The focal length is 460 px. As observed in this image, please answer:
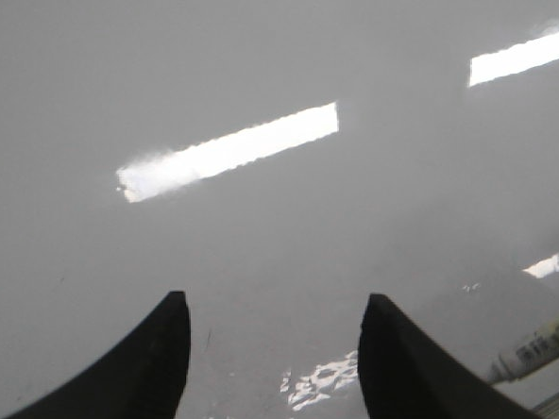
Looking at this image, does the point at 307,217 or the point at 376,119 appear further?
the point at 376,119

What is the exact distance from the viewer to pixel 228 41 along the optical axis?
0.418m

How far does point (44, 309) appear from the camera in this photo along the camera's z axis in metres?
0.302

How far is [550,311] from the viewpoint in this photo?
364 millimetres

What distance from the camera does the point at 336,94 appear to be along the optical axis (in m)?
0.414

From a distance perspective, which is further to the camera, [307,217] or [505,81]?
[505,81]

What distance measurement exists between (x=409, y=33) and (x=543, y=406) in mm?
342

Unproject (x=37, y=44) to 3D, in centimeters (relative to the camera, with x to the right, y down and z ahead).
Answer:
(-19.9, -13.6, 38.1)

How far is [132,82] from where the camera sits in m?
0.382

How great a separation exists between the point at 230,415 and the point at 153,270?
107mm

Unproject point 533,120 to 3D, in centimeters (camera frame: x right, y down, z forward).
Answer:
(24.0, -8.4, 44.1)

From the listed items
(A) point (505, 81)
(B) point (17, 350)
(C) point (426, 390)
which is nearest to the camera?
(C) point (426, 390)

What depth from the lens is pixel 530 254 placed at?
38.1 centimetres

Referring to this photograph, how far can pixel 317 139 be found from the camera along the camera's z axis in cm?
39.1

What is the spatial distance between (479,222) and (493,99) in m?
0.135

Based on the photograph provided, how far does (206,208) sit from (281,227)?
0.059m

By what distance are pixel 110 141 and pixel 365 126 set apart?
0.212 metres

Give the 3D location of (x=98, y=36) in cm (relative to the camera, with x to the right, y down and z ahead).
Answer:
(-15.4, -14.8, 39.5)

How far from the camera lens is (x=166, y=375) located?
0.094 meters

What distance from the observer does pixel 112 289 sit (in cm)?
31.4

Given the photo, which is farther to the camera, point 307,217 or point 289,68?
point 289,68

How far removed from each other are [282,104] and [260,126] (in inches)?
1.27

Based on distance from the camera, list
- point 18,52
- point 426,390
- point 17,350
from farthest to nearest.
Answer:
point 18,52
point 17,350
point 426,390
